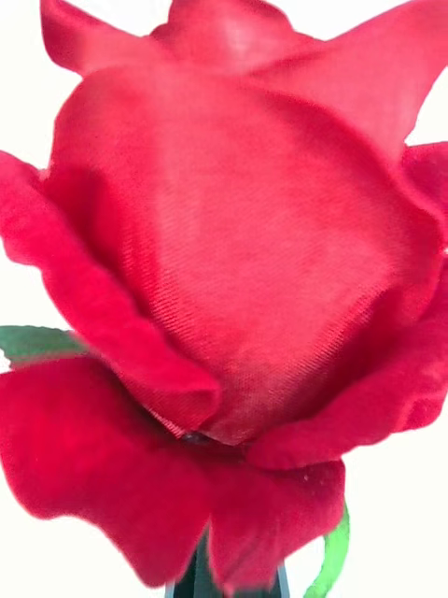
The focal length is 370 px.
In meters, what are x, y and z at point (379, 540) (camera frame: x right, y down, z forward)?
(0.116, 0.174, 0.262)

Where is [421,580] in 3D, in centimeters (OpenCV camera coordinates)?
(14.8, 20.5, 26.6)

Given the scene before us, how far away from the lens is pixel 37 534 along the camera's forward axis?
27.0 centimetres

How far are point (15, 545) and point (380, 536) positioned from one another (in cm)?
26.9

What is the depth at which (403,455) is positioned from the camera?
253mm

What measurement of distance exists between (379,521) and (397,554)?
0.098 ft

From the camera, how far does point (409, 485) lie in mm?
256

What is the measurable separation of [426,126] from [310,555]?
301 millimetres

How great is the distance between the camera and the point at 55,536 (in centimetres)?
26.9

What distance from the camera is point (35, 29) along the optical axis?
0.220 m

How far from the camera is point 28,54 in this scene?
0.732ft

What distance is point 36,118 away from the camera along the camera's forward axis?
228 millimetres

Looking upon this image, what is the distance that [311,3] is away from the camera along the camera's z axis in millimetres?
214

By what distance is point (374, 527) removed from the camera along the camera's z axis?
10.27 inches

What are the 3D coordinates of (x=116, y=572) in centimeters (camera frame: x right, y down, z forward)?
(-7.7, 20.4, 27.2)

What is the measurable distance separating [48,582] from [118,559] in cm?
5.9
